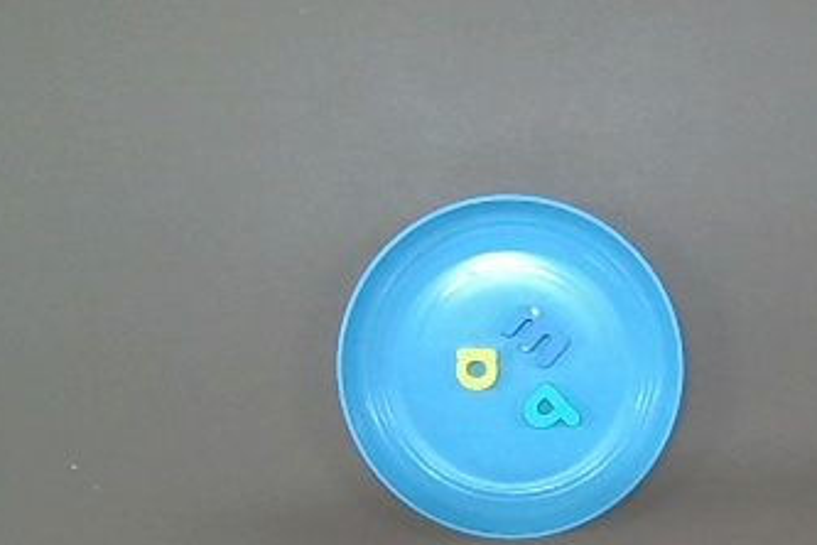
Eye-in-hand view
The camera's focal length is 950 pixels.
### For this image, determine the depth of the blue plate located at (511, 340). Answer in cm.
Approximately 55.5cm.

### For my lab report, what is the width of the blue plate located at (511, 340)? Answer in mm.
About 196mm.

